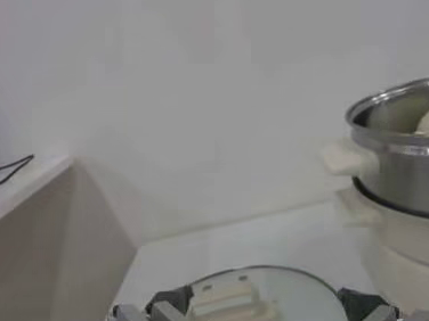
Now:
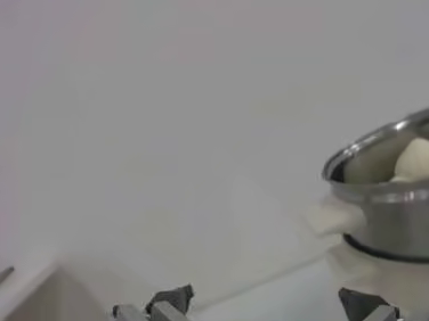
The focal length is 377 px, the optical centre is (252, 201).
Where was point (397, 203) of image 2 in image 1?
[413, 156]
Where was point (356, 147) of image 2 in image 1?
[385, 96]
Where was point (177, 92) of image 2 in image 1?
[214, 6]
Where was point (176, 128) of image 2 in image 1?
[207, 44]
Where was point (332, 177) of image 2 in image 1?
[355, 120]
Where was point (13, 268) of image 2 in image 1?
[32, 156]
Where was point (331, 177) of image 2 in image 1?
[354, 120]
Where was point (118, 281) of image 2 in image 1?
[129, 187]
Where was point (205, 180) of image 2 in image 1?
[228, 103]
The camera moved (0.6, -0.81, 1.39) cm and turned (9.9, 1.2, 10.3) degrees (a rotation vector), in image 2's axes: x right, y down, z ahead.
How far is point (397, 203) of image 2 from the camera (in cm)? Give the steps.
Same point in image 1: (413, 156)
Lens distortion: small
Corrected for the turn = (413, 156) rotated by (-9.9, -1.2, -10.3) degrees = (397, 194)
Disparity in y = 194 − 203 = -9 px, too small to triangulate
Depth by eye ≈ 29.6 cm
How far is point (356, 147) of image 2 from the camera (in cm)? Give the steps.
Same point in image 1: (385, 96)
Lens distortion: small
Corrected for the turn = (385, 96) rotated by (-9.9, -1.2, -10.3) degrees = (357, 144)
Disparity in y = 144 − 147 = -3 px, too small to triangulate
Depth by eye ≈ 47.7 cm
